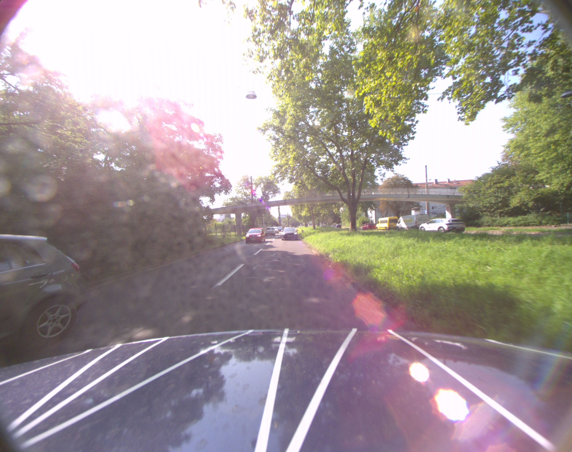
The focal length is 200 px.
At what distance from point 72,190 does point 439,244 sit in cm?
1269

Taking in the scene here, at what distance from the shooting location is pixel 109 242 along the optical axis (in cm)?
711

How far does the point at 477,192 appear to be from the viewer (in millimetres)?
25588

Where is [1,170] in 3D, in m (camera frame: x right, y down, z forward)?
(-6.13, -1.23, 4.31)

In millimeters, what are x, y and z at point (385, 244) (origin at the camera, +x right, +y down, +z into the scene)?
(4204, 695, 8617)

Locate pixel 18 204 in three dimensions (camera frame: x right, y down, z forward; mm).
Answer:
(-6065, -547, 4531)

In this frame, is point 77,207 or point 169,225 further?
point 169,225

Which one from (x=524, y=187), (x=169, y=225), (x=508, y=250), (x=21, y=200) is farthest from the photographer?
(x=524, y=187)

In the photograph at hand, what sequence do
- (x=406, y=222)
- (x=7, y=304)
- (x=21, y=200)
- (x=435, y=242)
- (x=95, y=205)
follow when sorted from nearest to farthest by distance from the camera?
(x=7, y=304) < (x=21, y=200) < (x=95, y=205) < (x=435, y=242) < (x=406, y=222)

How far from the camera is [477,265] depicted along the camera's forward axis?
482cm

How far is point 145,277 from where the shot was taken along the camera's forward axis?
713cm

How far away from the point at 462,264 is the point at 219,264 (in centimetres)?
856

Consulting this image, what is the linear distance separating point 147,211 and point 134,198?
64cm

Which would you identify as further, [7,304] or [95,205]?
[95,205]

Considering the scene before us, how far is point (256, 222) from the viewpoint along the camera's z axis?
38.8 meters

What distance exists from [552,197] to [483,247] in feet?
88.3

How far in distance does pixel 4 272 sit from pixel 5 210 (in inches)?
114

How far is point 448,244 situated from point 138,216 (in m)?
12.4

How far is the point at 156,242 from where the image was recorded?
925cm

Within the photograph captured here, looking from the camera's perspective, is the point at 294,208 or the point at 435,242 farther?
the point at 294,208

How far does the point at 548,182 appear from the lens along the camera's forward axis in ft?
68.8

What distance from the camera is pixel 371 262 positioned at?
21.2 feet

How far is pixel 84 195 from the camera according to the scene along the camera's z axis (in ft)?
19.4
